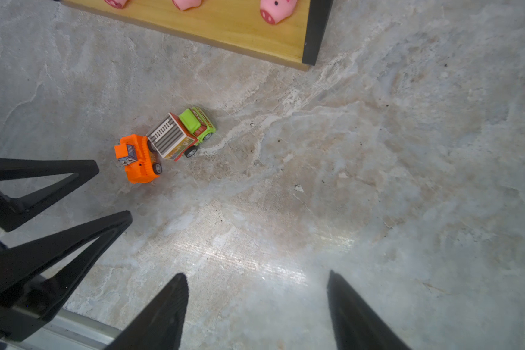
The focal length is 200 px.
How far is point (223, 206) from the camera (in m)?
0.21
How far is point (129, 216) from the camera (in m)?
0.16
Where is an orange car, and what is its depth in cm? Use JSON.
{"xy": [135, 151], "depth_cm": 19.4}
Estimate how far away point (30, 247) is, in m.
0.11
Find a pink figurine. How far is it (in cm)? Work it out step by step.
Pixel: (273, 13)
Edge pixels: (260, 6), (295, 6)
Span in pixels = 295 - 260 = 35 px
Actual span: about 3.0 cm
Depth = focal length * actual span / span in pixels = 200 * 3.0 / 35 = 17.1 cm
